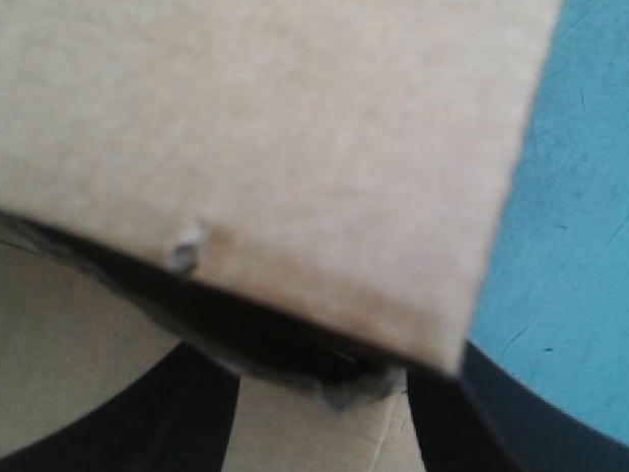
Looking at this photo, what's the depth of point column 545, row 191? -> roughly 237 millimeters
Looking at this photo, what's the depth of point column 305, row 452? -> roughly 230 millimeters
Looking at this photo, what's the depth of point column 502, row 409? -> roughly 78 millimeters
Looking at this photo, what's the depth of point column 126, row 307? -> roughly 252 millimeters
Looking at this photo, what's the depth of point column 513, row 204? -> roughly 237 millimeters
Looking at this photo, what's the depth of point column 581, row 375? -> roughly 221 millimeters
